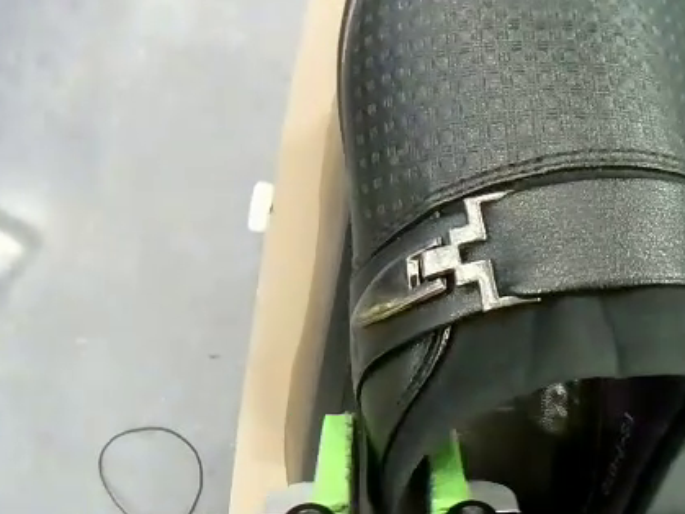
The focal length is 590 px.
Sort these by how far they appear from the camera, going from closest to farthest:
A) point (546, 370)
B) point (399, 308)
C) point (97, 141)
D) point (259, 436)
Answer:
1. point (546, 370)
2. point (399, 308)
3. point (259, 436)
4. point (97, 141)

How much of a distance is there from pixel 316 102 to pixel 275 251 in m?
0.067

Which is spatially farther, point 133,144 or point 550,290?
point 133,144

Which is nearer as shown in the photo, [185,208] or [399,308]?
[399,308]

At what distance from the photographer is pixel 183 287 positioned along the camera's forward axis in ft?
3.711

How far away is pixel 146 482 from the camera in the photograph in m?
1.142

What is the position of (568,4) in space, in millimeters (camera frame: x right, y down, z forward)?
(48, -55, 113)

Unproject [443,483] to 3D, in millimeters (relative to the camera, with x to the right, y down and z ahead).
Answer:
(20, 46, 113)

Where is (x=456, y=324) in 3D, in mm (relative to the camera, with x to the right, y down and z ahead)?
(21, 12, 106)

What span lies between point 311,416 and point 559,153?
0.132 m

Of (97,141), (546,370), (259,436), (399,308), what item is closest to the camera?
(546,370)

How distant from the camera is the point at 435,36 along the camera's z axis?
120 mm

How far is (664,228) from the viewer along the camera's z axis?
0.098m

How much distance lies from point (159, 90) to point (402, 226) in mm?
1115

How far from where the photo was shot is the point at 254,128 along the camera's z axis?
1.131 metres

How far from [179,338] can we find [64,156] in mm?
439

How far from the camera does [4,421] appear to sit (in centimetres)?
110.4

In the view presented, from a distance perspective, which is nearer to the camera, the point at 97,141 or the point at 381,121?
the point at 381,121

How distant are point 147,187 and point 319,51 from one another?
0.953 meters

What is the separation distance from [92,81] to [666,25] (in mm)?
1189

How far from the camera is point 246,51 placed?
44.34 inches

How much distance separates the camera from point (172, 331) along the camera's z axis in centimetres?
113.3

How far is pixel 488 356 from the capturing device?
0.101 metres
